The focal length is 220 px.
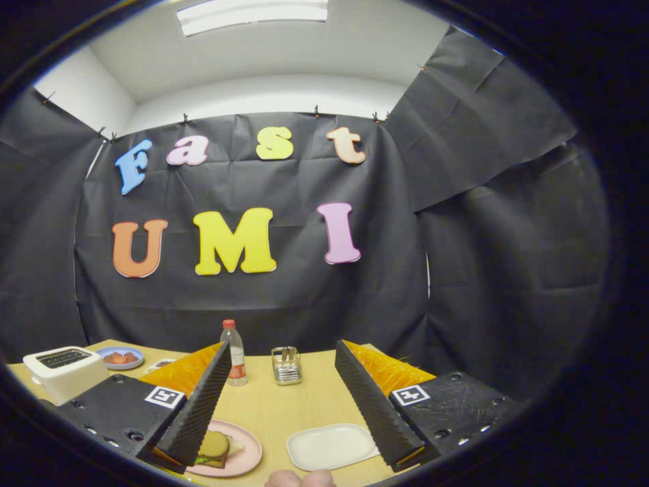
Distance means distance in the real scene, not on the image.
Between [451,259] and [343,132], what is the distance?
3.065ft

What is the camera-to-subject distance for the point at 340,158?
1.046 metres

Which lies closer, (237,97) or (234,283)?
(234,283)

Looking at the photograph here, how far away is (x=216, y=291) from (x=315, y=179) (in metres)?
0.729

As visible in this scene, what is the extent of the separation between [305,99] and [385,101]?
68.3 cm

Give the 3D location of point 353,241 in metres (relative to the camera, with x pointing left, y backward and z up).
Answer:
(-0.130, -0.976, 0.009)

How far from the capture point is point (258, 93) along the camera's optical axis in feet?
3.788

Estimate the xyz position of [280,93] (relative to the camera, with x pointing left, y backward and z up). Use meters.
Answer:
(0.253, -1.184, 1.261)

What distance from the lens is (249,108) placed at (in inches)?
42.56

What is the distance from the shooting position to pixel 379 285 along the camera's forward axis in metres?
0.966

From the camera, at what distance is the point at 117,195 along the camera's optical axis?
27.68 inches

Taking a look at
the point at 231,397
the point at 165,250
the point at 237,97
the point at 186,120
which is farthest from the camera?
the point at 237,97

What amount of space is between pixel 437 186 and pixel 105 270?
63.51 inches

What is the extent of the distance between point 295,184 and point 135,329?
1099 millimetres

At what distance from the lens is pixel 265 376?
509mm

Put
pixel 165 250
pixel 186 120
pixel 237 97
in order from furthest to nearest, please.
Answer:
1. pixel 237 97
2. pixel 186 120
3. pixel 165 250

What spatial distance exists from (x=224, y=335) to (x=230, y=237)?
1.716ft

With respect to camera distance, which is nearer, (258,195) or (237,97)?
(258,195)

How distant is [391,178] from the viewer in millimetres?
1045

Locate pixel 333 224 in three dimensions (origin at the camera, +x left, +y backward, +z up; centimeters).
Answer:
(-4.2, -97.0, 9.5)

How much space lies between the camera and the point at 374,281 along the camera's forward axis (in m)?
0.970

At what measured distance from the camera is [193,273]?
77.9 centimetres

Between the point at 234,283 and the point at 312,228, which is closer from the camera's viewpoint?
the point at 234,283
